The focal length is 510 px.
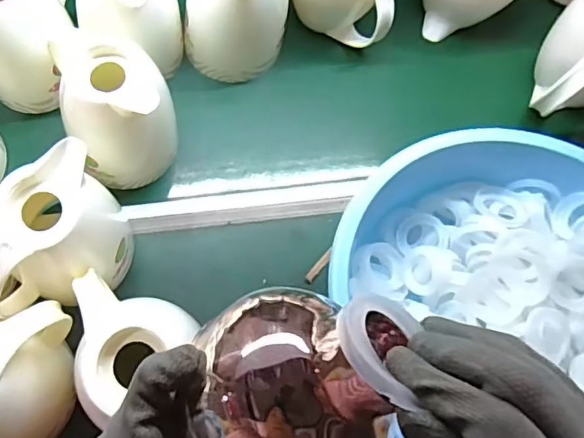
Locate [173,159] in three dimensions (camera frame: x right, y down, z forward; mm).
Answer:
(-171, -85, 701)

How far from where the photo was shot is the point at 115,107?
0.516 meters

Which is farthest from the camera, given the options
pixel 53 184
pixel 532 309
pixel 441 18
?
pixel 441 18

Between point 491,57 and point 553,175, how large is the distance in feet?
0.783

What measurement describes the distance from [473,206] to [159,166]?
1.287 feet

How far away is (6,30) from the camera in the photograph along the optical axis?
0.539 meters

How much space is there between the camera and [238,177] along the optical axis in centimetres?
70.5

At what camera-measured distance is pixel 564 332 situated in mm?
617

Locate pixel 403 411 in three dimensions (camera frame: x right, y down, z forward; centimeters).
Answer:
(4.7, 8.8, 26.7)

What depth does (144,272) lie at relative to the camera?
643mm

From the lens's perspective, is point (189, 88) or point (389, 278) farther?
point (189, 88)

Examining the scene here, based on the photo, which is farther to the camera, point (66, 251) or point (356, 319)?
point (66, 251)

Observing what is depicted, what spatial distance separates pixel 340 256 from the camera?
55.8cm

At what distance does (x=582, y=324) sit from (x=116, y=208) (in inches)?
20.68

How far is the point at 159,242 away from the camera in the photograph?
0.662 meters

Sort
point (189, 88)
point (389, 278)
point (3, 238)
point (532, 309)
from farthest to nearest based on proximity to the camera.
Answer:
point (189, 88) > point (389, 278) > point (532, 309) > point (3, 238)

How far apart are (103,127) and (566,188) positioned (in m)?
0.539

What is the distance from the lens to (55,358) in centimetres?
53.0

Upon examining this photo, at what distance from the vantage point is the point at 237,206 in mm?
687

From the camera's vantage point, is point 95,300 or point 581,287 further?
point 581,287

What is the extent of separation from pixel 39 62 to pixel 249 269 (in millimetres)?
387

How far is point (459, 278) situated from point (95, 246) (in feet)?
1.312

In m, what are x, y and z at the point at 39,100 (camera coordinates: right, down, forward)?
(-0.365, -0.170, 0.667)
